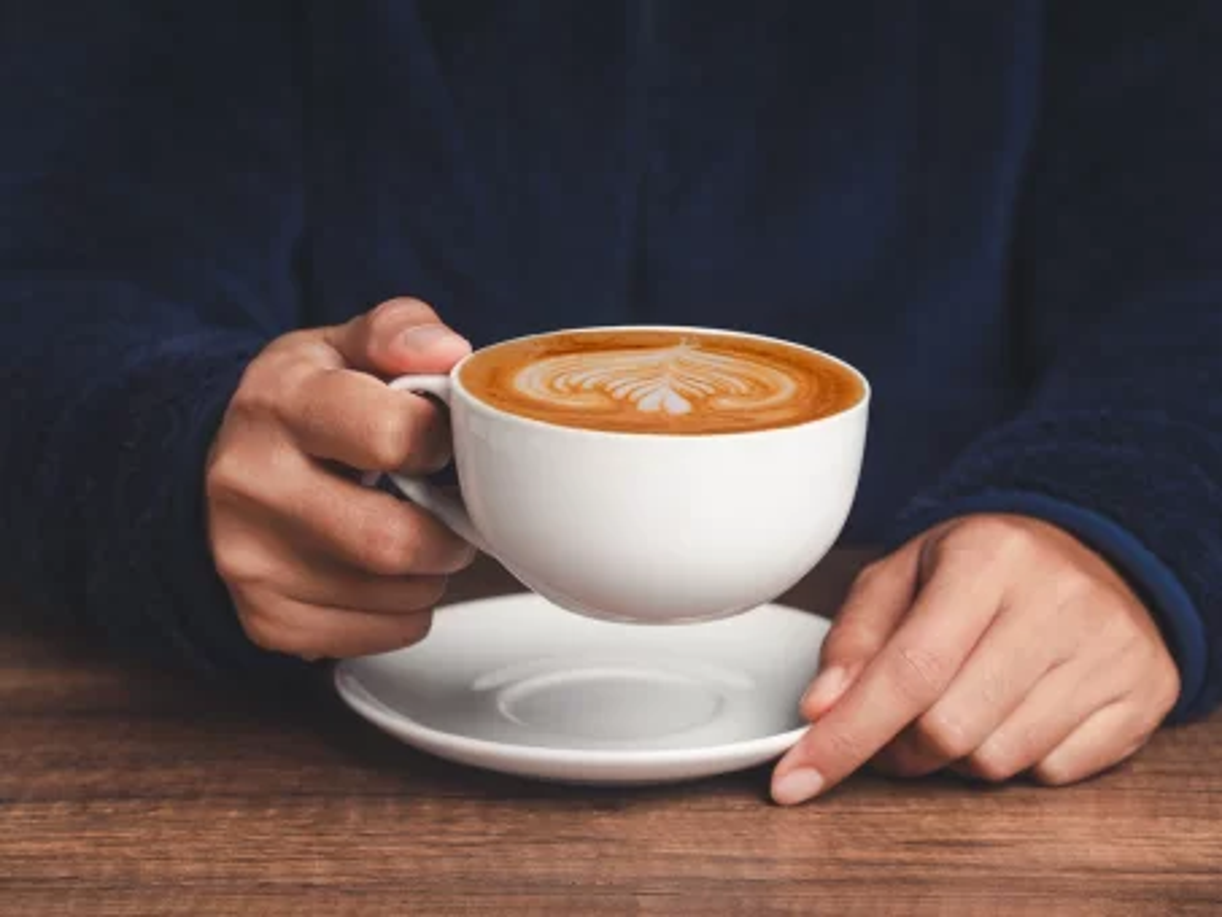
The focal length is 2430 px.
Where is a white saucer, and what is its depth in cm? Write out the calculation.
Pixel: (594, 691)
Edge pixels: (341, 691), (805, 686)
Apparent span = sqrt((805 - 341)^2 + (691 - 686)^2) = 464 px
True span ≈ 14.8 cm
Depth = focal length * true span / apparent span = 2430 * 14.8 / 464 = 77.5 cm
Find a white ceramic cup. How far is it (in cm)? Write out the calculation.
Pixel: (643, 505)
Edge pixels: (395, 484), (842, 516)
Apparent span = sqrt((842 - 395)^2 + (516 - 484)^2) = 448 px
True span ≈ 12.1 cm
Depth = focal length * true span / apparent span = 2430 * 12.1 / 448 = 65.6 cm
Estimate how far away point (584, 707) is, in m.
0.760
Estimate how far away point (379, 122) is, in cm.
105.8
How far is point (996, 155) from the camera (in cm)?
103.8
